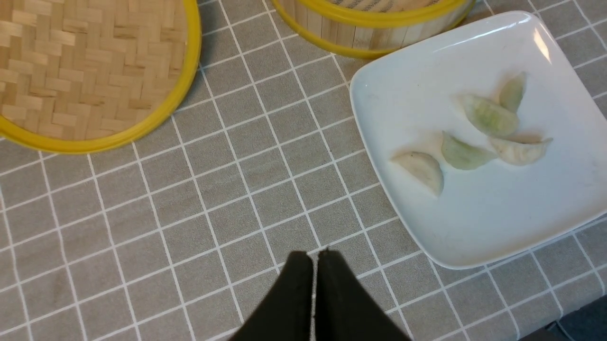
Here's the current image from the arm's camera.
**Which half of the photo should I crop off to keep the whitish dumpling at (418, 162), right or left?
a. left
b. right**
a. left

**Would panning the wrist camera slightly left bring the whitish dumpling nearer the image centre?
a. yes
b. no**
b. no

